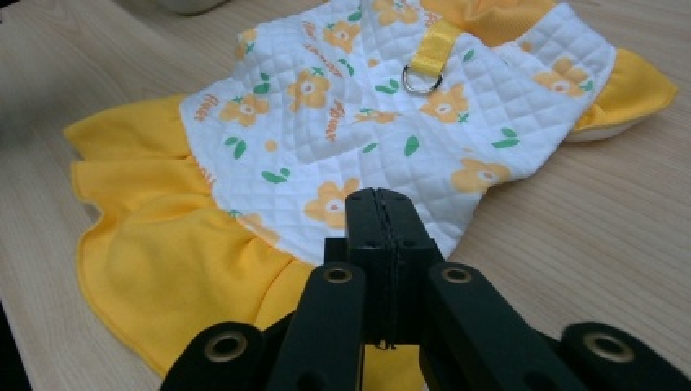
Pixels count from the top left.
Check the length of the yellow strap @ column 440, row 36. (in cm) 3.5 centimetres.
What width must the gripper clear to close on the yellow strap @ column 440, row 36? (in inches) 0.7 inches.
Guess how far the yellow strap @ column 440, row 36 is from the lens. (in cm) 21.5 centimetres.
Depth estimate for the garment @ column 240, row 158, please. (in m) 0.200 metres.
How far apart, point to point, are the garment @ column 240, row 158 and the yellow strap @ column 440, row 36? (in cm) 14.1 centimetres.
